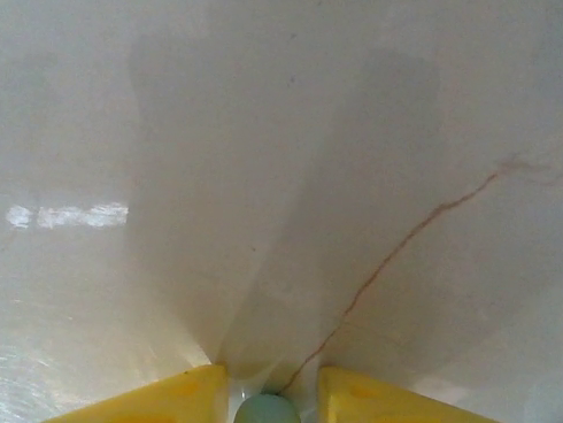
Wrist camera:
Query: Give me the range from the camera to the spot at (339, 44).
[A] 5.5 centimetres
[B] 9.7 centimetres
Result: A
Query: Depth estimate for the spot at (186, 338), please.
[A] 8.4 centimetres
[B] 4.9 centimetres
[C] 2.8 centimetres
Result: A
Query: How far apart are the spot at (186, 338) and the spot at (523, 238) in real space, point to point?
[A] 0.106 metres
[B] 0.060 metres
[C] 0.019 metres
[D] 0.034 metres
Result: B
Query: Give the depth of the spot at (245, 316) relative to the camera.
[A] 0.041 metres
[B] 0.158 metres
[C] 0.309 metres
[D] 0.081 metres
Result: D
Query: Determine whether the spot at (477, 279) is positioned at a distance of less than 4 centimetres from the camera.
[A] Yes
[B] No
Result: B
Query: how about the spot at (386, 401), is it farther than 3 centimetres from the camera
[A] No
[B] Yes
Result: B
